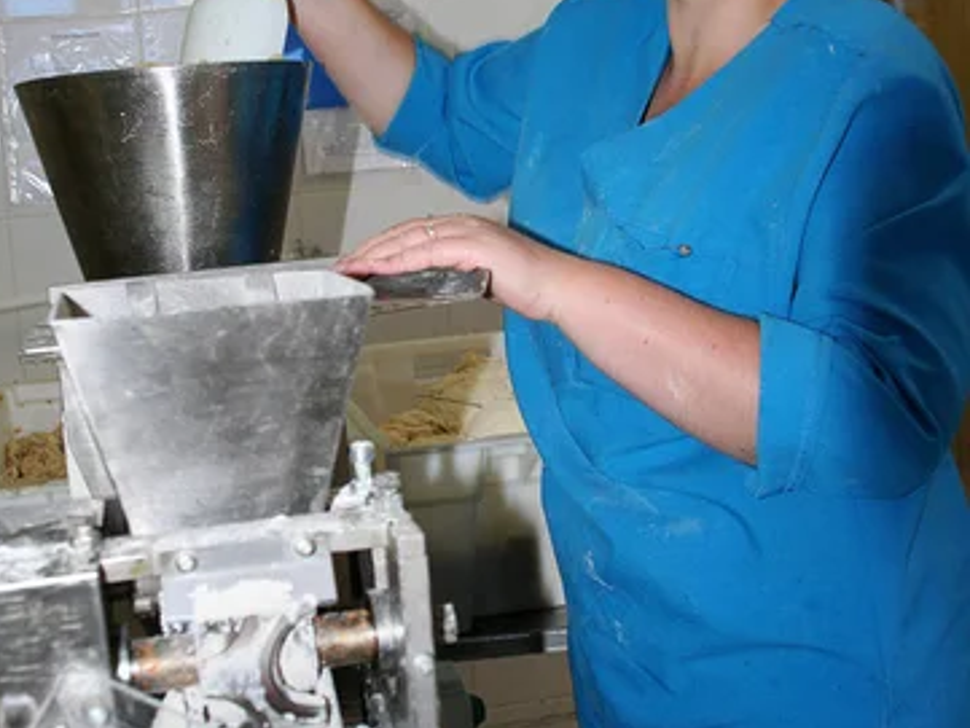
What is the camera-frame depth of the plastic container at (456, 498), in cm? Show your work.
Edge pixels: (409, 340), (497, 617)
True size across the view ≈ 33.9 cm
Size in the image = √((497 - 409)² + (617 - 340)²) = 291 px
Focal length ≈ 1320 px
Depth = focal length · true size / size in the image = 1320 · 33.9 / 291 = 153.8 cm
